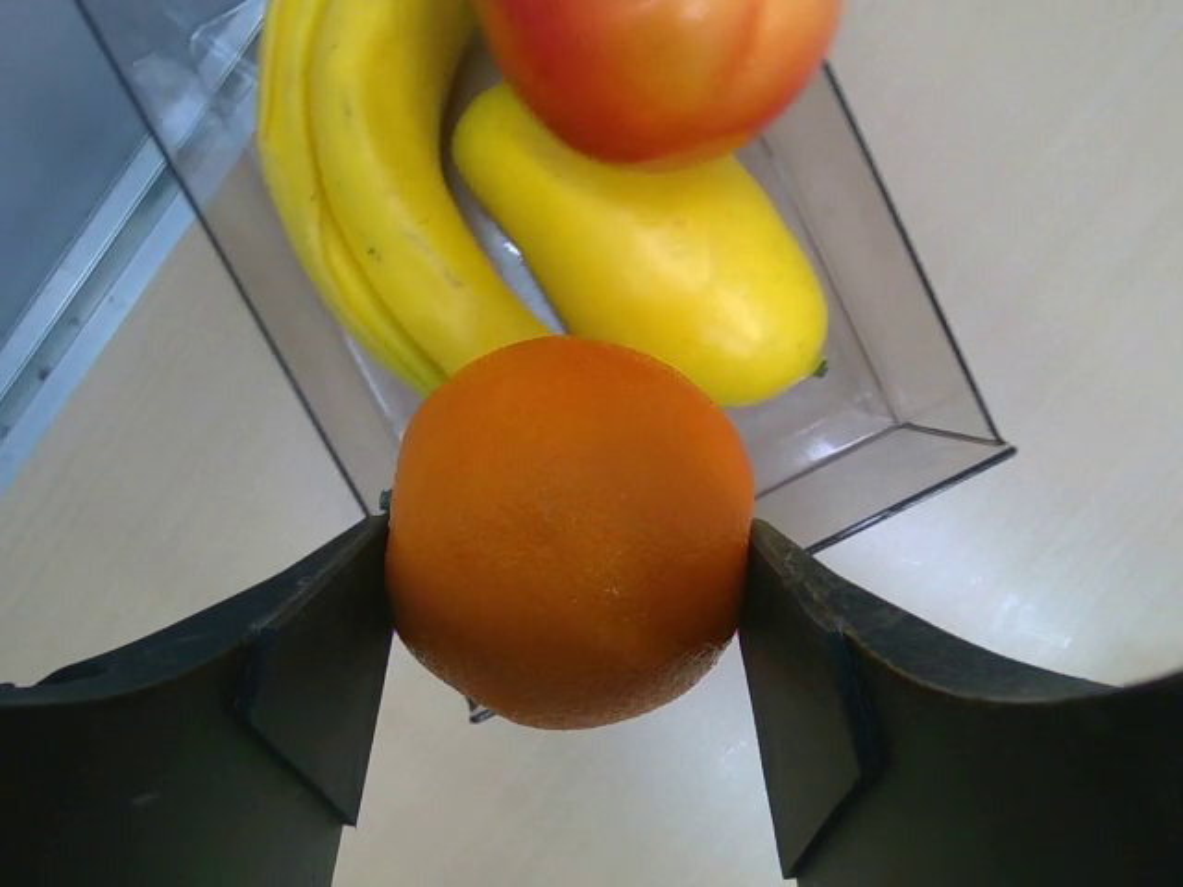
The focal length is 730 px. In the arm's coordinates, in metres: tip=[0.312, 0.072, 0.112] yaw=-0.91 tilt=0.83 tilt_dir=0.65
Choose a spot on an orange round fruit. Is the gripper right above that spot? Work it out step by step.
Orange round fruit: pixel (570, 527)
Spot straight below the gripper: (568, 532)
Gap right in the image ≈ 0.001 m
Gap up in the image ≈ 0.008 m
Image right, in the arm's axes = (cos(yaw), sin(yaw)) = (cos(-0.91), sin(-0.91)) = (0.614, -0.790)
Image up, in the arm's axes = (-sin(yaw), cos(yaw)) = (0.790, 0.614)
Move = gap right × image right + gap up × image up = 0.001 × (0.614, -0.790) + 0.008 × (0.790, 0.614) = (0.007, 0.004) m
Goal = tip + move = (0.312, 0.072) + (0.007, 0.004) = (0.319, 0.076) m
Length of the move = √(0.007² + 0.004²) = 0.008 m
Lined up (within 0.02 m)? 0.008 < 0.02, so yes
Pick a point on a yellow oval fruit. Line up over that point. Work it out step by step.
Yellow oval fruit: pixel (647, 259)
Spot straight below the gripper: (568, 532)
Gap right in the image ≈ 0.019 m
Gap up in the image ≈ 0.064 m
Image right, in the arm's axes = (cos(yaw), sin(yaw)) = (cos(-0.91), sin(-0.91)) = (0.614, -0.790)
Image up, in the arm's axes = (-sin(yaw), cos(yaw)) = (0.790, 0.614)
Move = gap right × image right + gap up × image up = 0.019 × (0.614, -0.790) + 0.064 × (0.790, 0.614) = (0.062, 0.024) m
Goal = tip + move = (0.312, 0.072) + (0.062, 0.024) = (0.374, 0.096) m
Length of the move = √(0.062² + 0.024²) = 0.066 m
Lined up already (within 0.02 m)? 0.066 ≥ 0.02, so no
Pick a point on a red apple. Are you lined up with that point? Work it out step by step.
Red apple: pixel (647, 65)
Spot straight below the gripper: (568, 532)
Gap right in the image ≈ 0.015 m
Gap up in the image ≈ 0.090 m
Image right, in the arm's axes = (cos(yaw), sin(yaw)) = (cos(-0.91), sin(-0.91)) = (0.614, -0.790)
Image up, in the arm's axes = (-sin(yaw), cos(yaw)) = (0.790, 0.614)
Move = gap right × image right + gap up × image up = 0.015 × (0.614, -0.790) + 0.090 × (0.790, 0.614) = (0.080, 0.043) m
Goal = tip + move = (0.312, 0.072) + (0.080, 0.043) = (0.392, 0.115) m
Length of the move = √(0.080² + 0.043²) = 0.091 m
Lined up (within 0.02 m)? 0.091 ≥ 0.02, so no
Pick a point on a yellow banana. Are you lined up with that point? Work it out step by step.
Yellow banana: pixel (361, 185)
Spot straight below the gripper: (568, 532)
Gap right in the image ≈ -0.050 m
Gap up in the image ≈ 0.079 m
Image right, in the arm's axes = (cos(yaw), sin(yaw)) = (cos(-0.91), sin(-0.91)) = (0.614, -0.790)
Image up, in the arm's axes = (-sin(yaw), cos(yaw)) = (0.790, 0.614)
Move = gap right × image right + gap up × image up = -0.050 × (0.614, -0.790) + 0.079 × (0.790, 0.614) = (0.032, 0.088) m
Goal = tip + move = (0.312, 0.072) + (0.032, 0.088) = (0.344, 0.160) m
Length of the move = √(0.032² + 0.088²) = 0.094 m
Lined up (within 0.02 m)? 0.094 ≥ 0.02, so no
